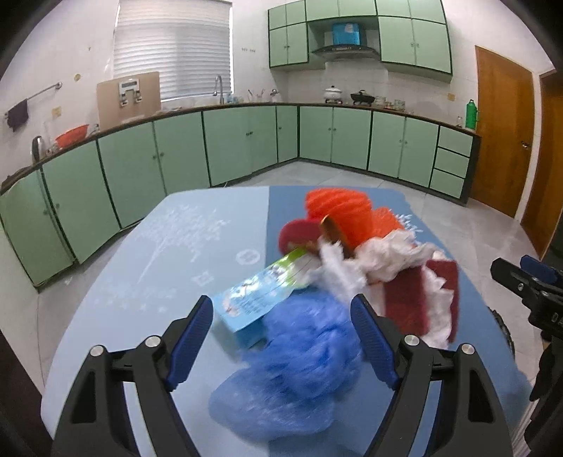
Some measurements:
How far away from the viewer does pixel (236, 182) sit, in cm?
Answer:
Roughly 200.5 cm
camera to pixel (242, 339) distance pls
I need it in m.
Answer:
Roughly 0.165 m
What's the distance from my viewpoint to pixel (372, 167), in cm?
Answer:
Roughly 211.4 cm
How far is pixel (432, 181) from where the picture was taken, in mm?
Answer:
Roughly 1733 mm
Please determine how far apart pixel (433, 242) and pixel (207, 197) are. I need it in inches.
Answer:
Roughly 18.2 in
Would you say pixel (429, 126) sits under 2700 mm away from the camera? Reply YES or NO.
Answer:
YES
